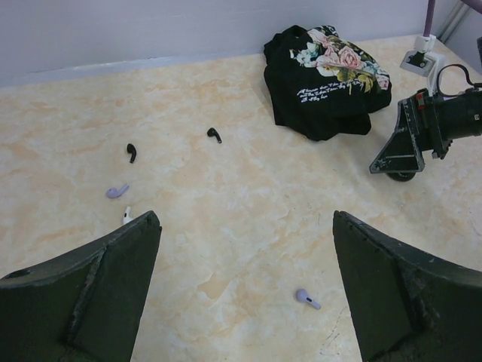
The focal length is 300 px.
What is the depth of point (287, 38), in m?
0.57
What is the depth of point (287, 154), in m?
0.51
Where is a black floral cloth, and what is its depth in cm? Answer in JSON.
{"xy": [324, 78], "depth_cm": 52.3}
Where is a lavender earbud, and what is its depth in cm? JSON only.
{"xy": [117, 191], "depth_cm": 43.2}
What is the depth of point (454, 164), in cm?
54.0
